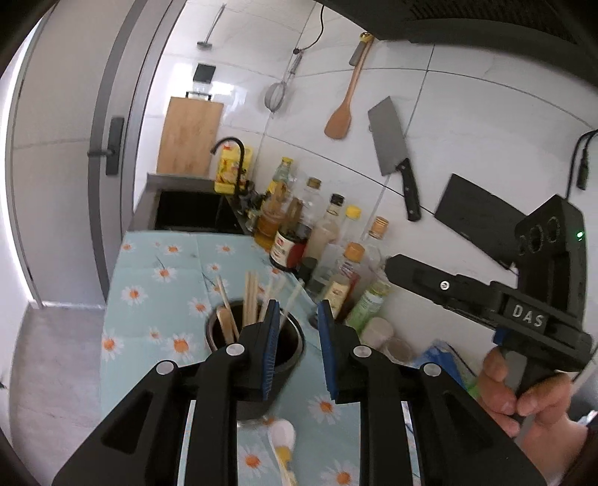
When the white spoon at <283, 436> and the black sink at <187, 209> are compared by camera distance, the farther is the black sink.
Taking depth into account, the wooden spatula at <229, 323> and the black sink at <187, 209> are 886 mm apart.
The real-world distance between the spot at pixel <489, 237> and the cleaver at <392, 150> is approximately 262 mm.
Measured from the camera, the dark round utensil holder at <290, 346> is 251 mm away.
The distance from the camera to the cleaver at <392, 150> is 422 mm.
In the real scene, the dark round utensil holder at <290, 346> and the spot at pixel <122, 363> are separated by 274 mm, point to point.
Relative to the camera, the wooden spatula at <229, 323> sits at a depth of 237 mm.
